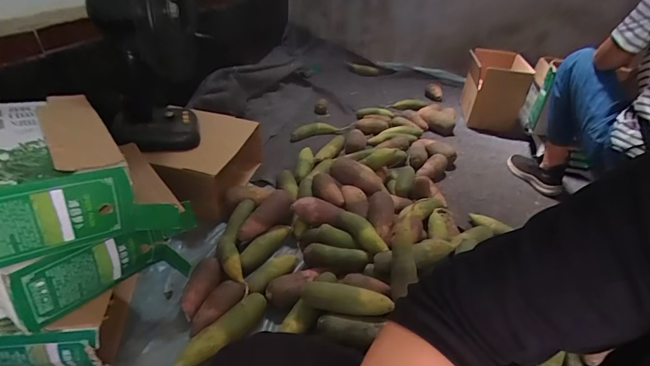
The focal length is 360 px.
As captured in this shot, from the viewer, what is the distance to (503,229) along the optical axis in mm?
1062

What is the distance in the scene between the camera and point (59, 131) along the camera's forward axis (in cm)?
57.7

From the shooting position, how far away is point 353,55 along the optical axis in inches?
90.02

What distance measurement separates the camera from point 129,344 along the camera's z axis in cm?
77.1

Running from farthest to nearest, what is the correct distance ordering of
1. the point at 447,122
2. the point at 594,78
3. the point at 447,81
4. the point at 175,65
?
1. the point at 447,81
2. the point at 447,122
3. the point at 594,78
4. the point at 175,65

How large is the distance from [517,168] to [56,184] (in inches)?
57.37

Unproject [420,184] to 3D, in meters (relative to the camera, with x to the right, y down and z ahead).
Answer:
(0.310, 0.005, 1.170)

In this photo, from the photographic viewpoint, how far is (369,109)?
5.933 ft

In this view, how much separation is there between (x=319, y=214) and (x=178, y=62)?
57.1 cm

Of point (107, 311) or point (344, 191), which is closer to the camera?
point (107, 311)

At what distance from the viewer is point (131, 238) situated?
2.348 ft

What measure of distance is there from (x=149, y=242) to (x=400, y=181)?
0.767 meters

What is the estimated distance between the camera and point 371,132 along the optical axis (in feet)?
5.317

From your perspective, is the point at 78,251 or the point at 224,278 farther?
the point at 224,278

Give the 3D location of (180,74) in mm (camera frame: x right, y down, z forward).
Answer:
(-410, -308, 1031)

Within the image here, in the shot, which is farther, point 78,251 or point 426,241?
point 426,241

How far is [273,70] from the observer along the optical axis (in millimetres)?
1890

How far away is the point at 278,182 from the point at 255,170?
0.298ft

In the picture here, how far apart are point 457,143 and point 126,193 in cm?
130.7

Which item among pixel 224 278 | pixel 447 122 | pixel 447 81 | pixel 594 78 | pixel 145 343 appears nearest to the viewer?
pixel 145 343

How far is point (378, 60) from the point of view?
2.203 metres

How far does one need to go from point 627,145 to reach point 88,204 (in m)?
1.246

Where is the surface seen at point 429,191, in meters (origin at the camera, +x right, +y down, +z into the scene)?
(0.338, 0.028, 1.178)
